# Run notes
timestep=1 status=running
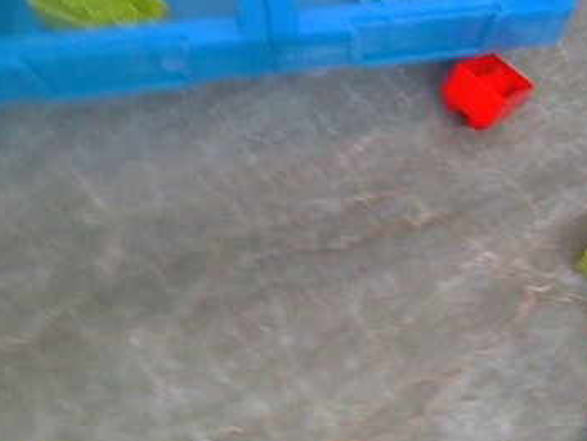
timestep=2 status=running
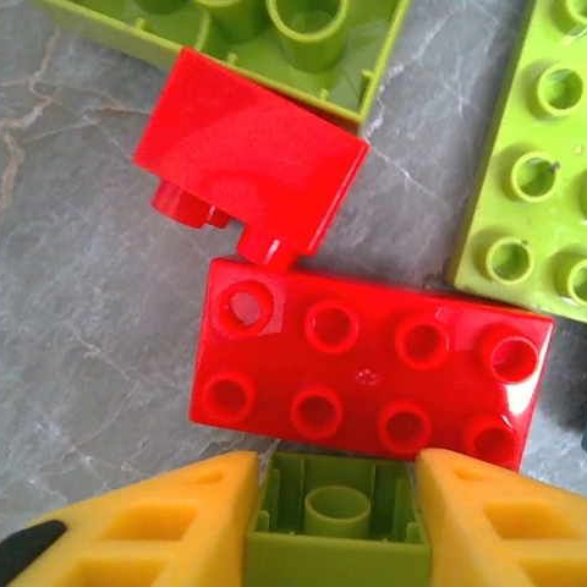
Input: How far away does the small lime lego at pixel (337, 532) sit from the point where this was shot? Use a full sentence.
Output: The small lime lego at pixel (337, 532) is at a depth of 0.084m.
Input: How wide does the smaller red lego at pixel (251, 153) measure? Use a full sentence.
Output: Edge to edge, the smaller red lego at pixel (251, 153) spans 0.031m.
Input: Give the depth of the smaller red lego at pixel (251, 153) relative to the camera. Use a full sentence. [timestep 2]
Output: In camera coordinates, the smaller red lego at pixel (251, 153) has a depth of 0.072m.
